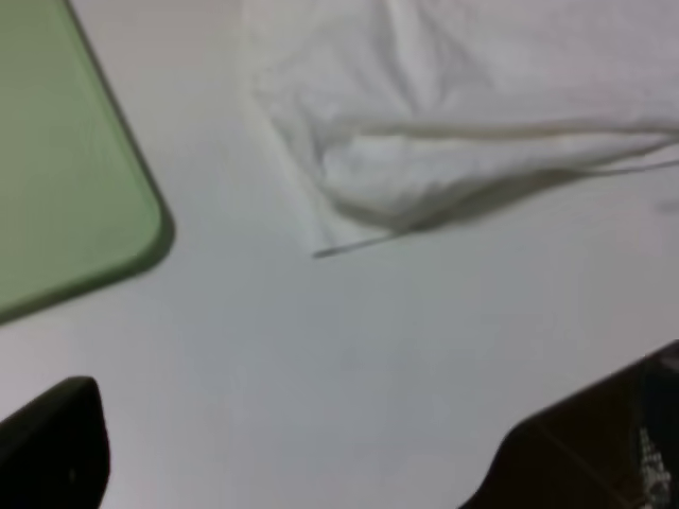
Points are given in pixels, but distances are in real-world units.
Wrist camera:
Q: Any idea how far the spot at pixel (272, 183) is from the spot at pixel (439, 169)?
A: A straight line from the spot at pixel (272, 183) to the spot at pixel (439, 169) would be 12.1cm long.
Q: Estimate depth: the spot at pixel (373, 448).
A: From where the picture was taken, the spot at pixel (373, 448) is about 36.4cm away.
Q: Less than 20cm from the camera: is that where the spot at pixel (439, 169) is?
A: Nope.
Q: distance from camera to the spot at pixel (442, 335)?
A: The spot at pixel (442, 335) is at a depth of 40.5cm.
Q: Report the point-to-point distance between the spot at pixel (440, 73) and the spot at pixel (373, 448).
A: The spot at pixel (440, 73) and the spot at pixel (373, 448) sit about 30.6cm from each other.
Q: Checking: how far is the spot at pixel (237, 46) from my camera right now?
A: The z-distance from the camera to the spot at pixel (237, 46) is 53.9cm.
Q: Compute the depth of the spot at pixel (272, 183) in camera coordinates.
A: From where the picture was taken, the spot at pixel (272, 183) is about 46.2cm away.
Q: Tell me the distance from the viewpoint to the spot at pixel (440, 73).
A: The spot at pixel (440, 73) sits 52.3cm from the camera.
